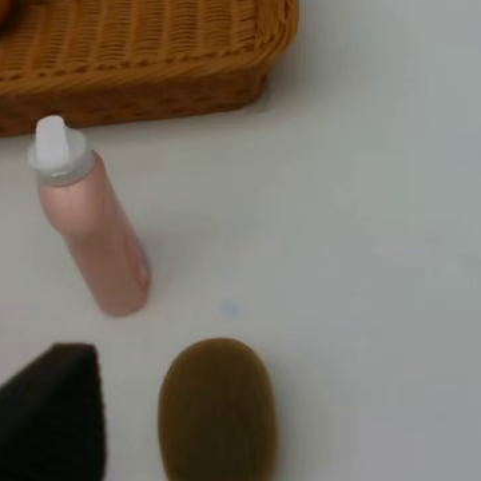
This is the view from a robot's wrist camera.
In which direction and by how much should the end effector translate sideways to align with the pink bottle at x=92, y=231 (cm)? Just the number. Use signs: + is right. -12.1
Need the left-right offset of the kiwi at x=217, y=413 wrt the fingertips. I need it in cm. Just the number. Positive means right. -5.8
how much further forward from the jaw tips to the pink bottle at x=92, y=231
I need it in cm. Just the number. 24.9
